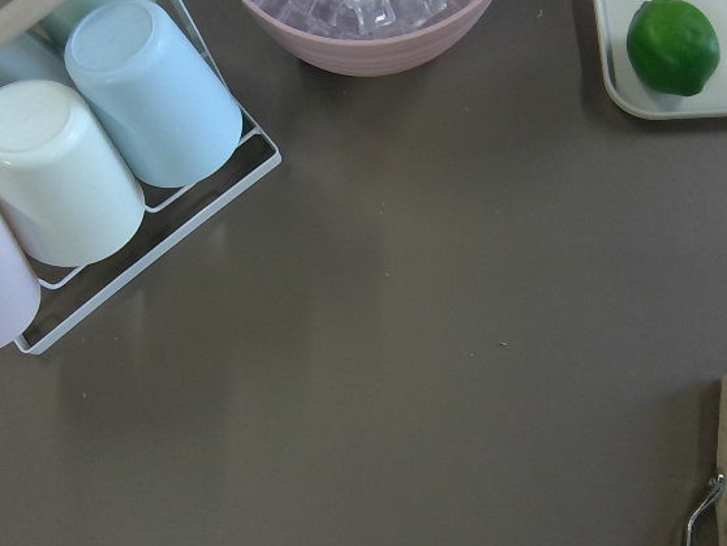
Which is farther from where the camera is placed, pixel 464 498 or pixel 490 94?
pixel 490 94

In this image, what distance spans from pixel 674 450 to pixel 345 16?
0.345m

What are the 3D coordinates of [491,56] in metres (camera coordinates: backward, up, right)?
(-0.457, 0.162, 0.096)

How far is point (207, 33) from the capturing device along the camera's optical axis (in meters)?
0.476

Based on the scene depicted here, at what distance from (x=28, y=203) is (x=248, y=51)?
23.4 centimetres

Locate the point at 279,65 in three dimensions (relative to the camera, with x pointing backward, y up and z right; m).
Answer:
(-0.466, 0.160, -0.065)

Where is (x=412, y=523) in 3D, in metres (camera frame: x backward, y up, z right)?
(-0.383, -0.157, 0.031)

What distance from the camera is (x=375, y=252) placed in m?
0.426

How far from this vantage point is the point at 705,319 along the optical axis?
0.402 m

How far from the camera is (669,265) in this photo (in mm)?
412

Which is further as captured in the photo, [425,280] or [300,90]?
[300,90]

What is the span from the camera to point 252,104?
0.459 metres

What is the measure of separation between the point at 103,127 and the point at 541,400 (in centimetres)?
30.9

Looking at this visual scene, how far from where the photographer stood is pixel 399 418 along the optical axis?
39.8cm

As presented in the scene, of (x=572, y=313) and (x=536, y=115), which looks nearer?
(x=572, y=313)

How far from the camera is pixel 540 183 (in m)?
0.431

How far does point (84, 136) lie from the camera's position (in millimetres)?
294

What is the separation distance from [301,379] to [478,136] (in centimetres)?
21.5

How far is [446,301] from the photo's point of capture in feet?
1.361

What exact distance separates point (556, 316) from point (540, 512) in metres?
0.125

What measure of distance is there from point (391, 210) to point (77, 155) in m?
0.213
